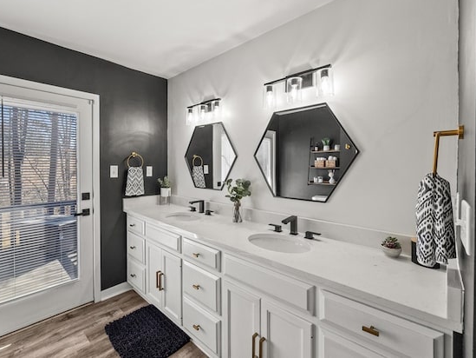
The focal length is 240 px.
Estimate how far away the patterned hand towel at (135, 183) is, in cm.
269.1
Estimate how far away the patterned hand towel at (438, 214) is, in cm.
92.6
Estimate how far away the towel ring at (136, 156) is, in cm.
272.8
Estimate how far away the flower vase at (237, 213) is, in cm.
207.2
